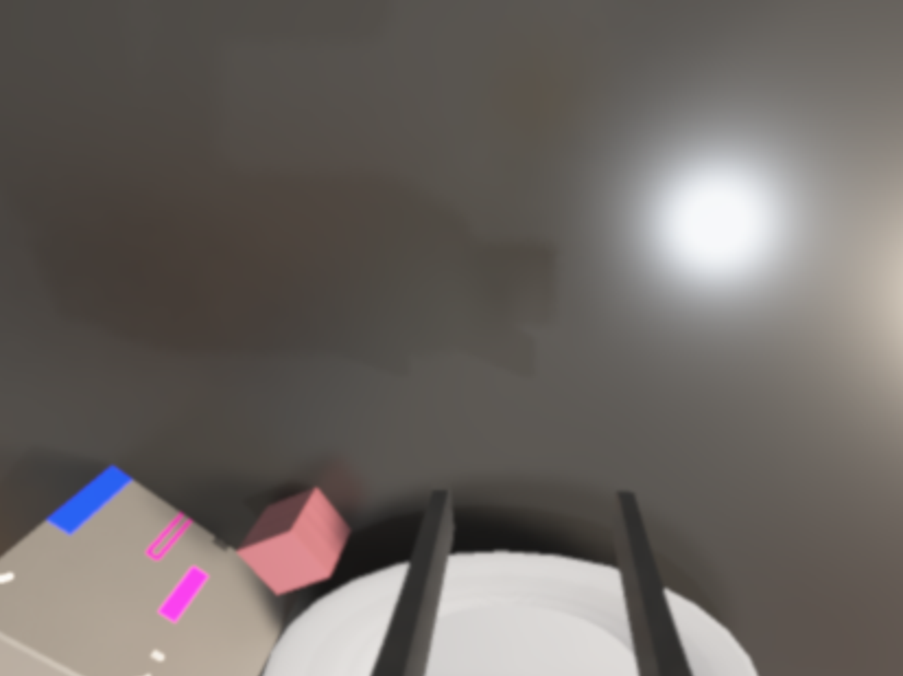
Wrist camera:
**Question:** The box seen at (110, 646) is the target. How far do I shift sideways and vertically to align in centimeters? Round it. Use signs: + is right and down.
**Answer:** (-12, 6)

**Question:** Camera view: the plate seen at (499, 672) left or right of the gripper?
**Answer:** left

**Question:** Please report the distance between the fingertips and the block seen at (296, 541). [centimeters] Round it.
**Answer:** 10

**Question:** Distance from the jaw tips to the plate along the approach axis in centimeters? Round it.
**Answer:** 5

